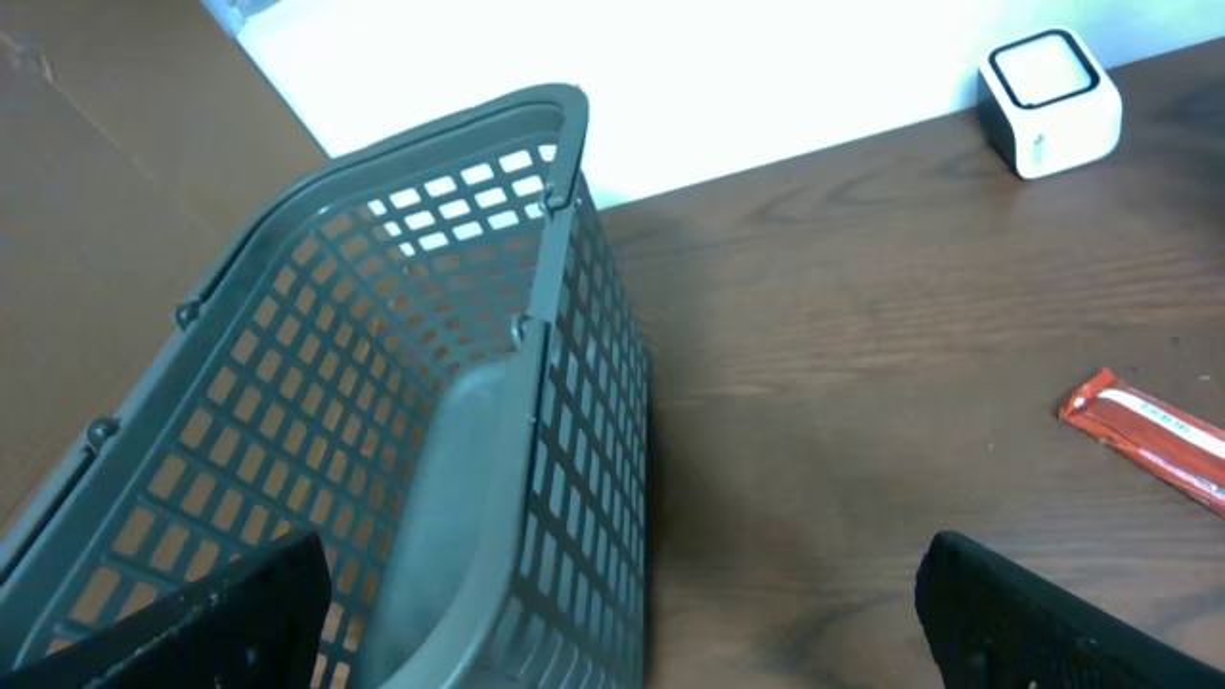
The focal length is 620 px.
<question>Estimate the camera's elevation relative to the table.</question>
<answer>0.444m</answer>
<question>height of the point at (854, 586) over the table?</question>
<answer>0.000m</answer>
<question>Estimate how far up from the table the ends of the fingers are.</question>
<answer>0.358m</answer>
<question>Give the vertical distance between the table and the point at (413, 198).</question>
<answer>0.229m</answer>
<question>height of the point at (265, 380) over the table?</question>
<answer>0.208m</answer>
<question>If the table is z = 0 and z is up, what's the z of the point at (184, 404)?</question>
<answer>0.254m</answer>
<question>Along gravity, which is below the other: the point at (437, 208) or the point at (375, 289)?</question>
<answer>The point at (375, 289)</answer>
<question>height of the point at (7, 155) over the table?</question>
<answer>0.387m</answer>
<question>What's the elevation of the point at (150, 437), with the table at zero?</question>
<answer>0.259m</answer>
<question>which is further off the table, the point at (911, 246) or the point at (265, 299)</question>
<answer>The point at (265, 299)</answer>
